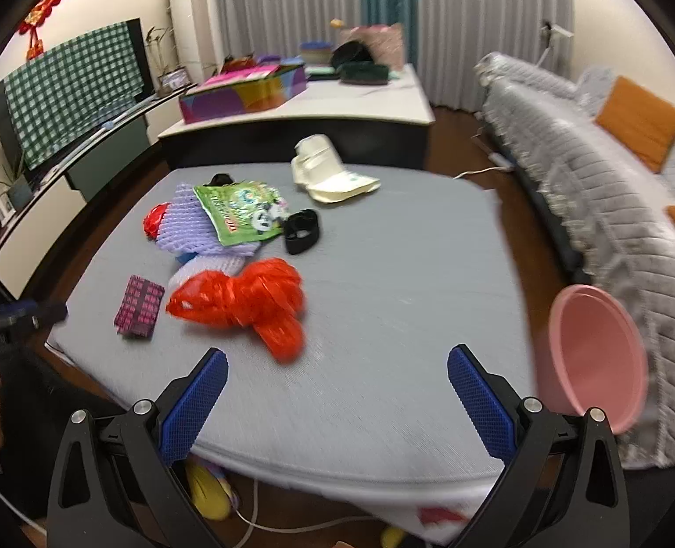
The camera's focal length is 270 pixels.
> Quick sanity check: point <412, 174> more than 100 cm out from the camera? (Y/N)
N
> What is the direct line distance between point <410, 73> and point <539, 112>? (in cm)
~53.8 cm
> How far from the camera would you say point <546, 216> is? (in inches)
~28.5 in
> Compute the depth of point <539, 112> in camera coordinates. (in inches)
~26.9 in
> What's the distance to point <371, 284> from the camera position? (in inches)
~11.5 in
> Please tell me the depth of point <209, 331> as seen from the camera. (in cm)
~26.2 cm
